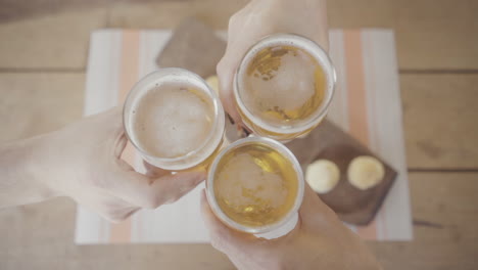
- max dimension of the striped placemat: 42.9 centimeters
- the wooden cutting board at pixel (x=307, y=149) len: 34.1 centimeters
- width of the round bread ball at pixel (x=323, y=176): 4.2 centimeters
- true width of the glass of beer at pixel (x=284, y=86): 8.8 centimeters
- the glass of beer at pixel (x=284, y=86) vs the wooden cutting board at pixel (x=307, y=149) nearer: The glass of beer
- the glass rim at pixel (x=315, y=54) width, estimated: 8.8 centimeters
